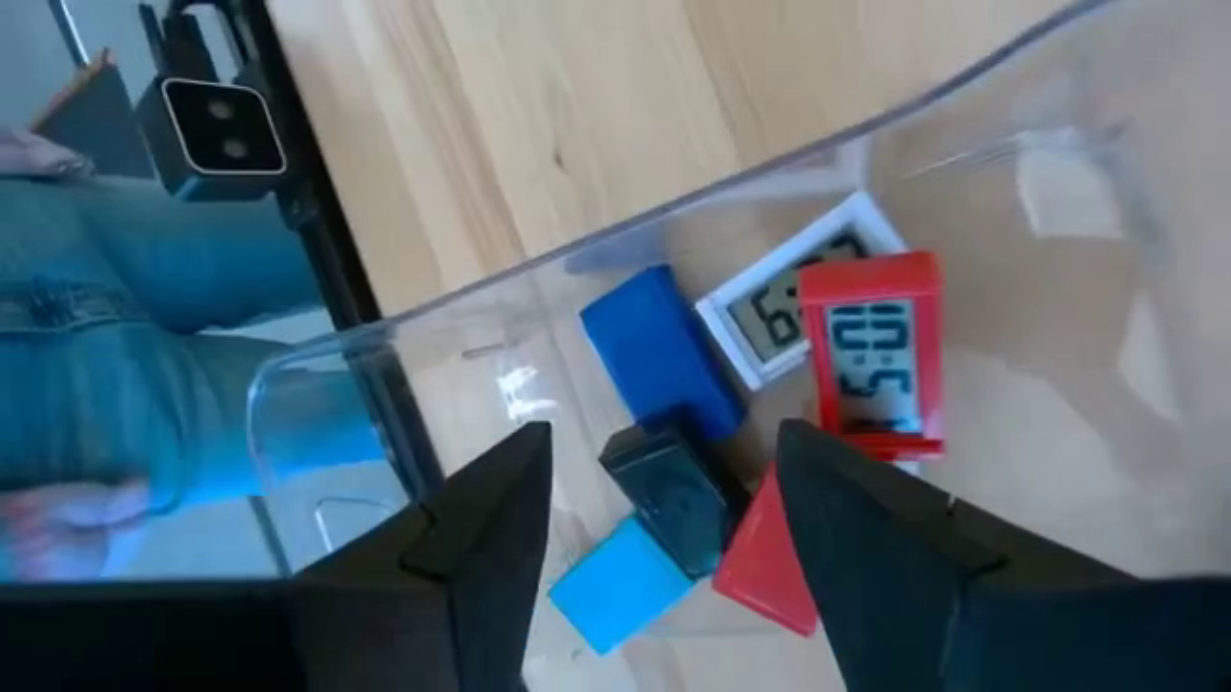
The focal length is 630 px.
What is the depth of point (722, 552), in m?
0.210
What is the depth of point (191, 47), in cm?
28.3
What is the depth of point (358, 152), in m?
0.290
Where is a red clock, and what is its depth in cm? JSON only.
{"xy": [874, 360], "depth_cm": 17.3}
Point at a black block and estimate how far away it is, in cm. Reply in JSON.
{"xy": [668, 493], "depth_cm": 21.3}
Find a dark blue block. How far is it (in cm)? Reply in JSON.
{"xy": [660, 346], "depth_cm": 21.8}
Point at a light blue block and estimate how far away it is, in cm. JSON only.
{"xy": [620, 581], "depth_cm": 24.5}
